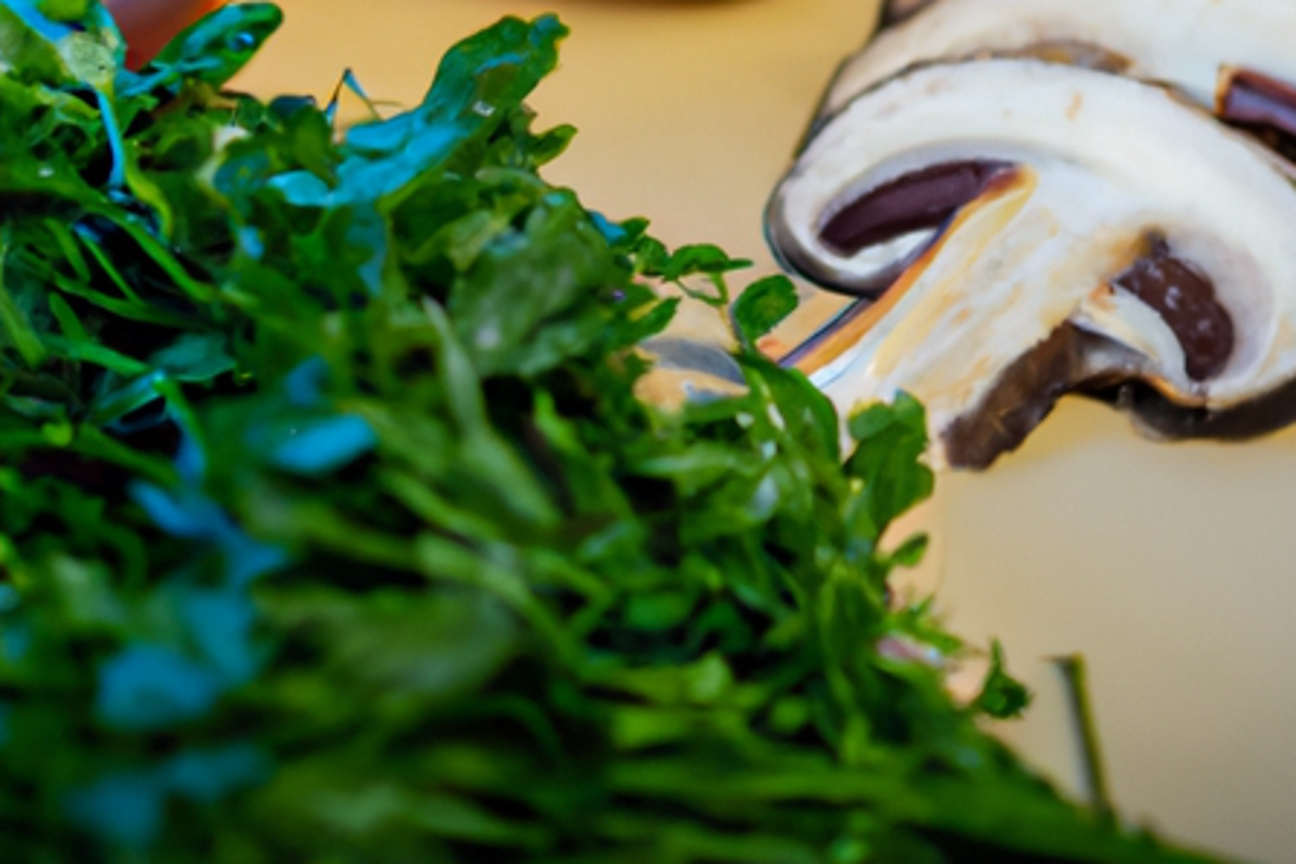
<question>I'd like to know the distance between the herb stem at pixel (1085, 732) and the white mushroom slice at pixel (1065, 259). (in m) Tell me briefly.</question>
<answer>About 0.039 meters.</answer>
